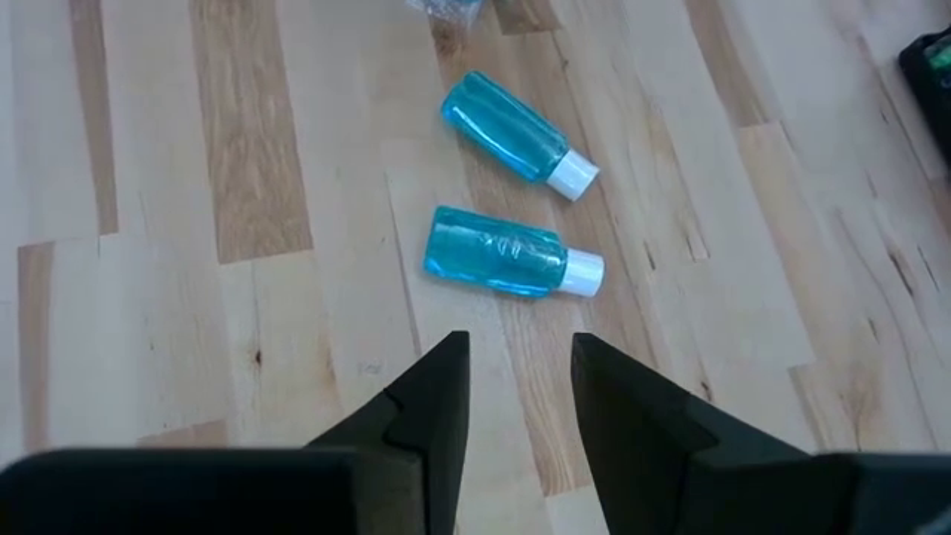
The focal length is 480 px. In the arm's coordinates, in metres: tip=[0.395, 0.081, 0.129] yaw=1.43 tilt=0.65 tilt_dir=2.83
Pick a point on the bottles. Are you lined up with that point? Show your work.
Bottles: pixel (498, 251)
Spot straight below the gripper: (459, 382)
Error right in the picture ~ 0.016 m
Error up in the picture ~ 0.062 m
Picture right, in the arm's axes = (cos(yaw), sin(yaw)) = (cos(1.43), sin(1.43)) = (0.140, 0.990)
Picture up, in the arm's axes = (-sin(yaw), cos(yaw)) = (-0.990, 0.140)
Move = error right * picture right + error up * picture up = 0.016 * (0.140, 0.990) + 0.062 * (-0.990, 0.140) = (-0.059, 0.025) m
Target = tip + move = (0.395, 0.081) + (-0.059, 0.025) = (0.336, 0.106) m
Distance to move = sqrt((-0.059)**2 + 0.025**2) = 0.064 m
Lined up (within 0.02 m)? 0.064 >= 0.02, so no
